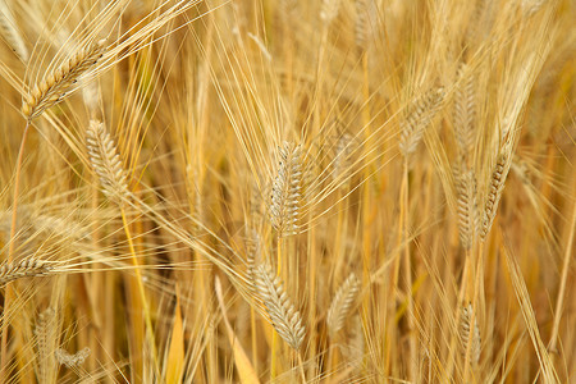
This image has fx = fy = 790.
Give me the width of the green tinted wheat ear at pixel column 287, row 191, please. Measure in cm. Answer: 1.7 centimetres
The green tinted wheat ear at pixel column 287, row 191 — depth? Measure in cm. Answer: 48.9 centimetres
width of the golden wheat ear at pixel column 494, row 192? Measure in cm. Answer: 0.9 centimetres
